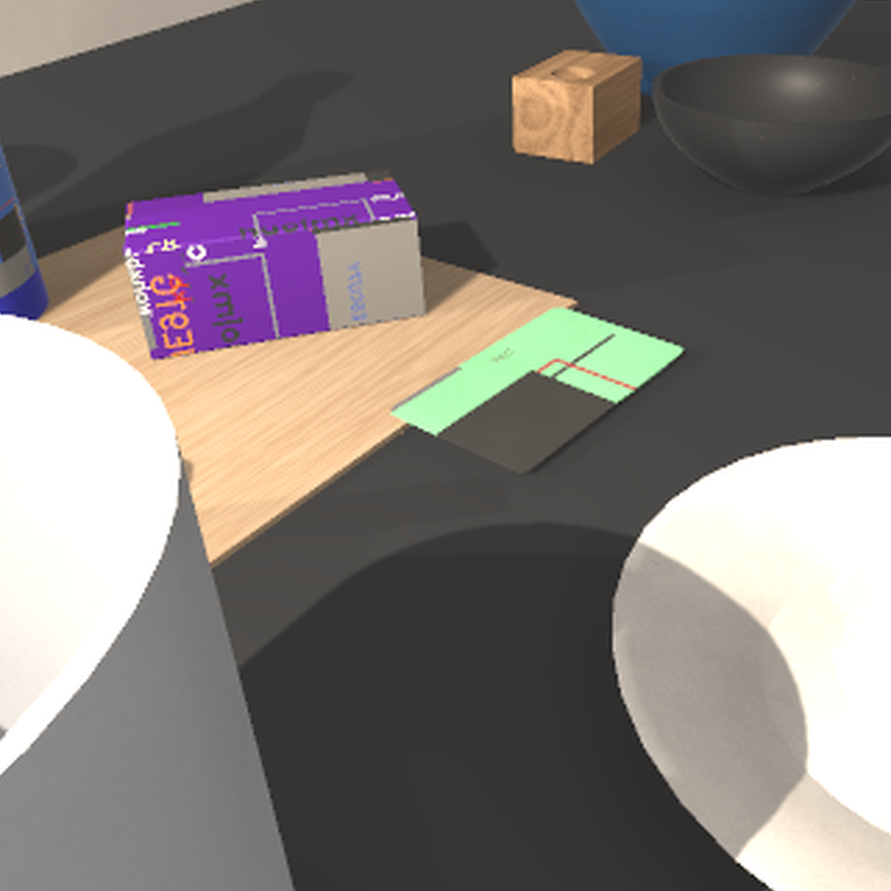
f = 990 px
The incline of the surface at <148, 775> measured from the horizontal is 90°.
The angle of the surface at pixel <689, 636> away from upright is 65°.
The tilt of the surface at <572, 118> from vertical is 0°.
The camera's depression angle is 35°.
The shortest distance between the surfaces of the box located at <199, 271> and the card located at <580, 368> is 34 mm.
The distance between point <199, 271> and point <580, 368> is 127 mm.
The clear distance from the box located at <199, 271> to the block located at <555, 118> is 144 mm.
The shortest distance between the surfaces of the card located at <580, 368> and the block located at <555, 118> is 161 mm.
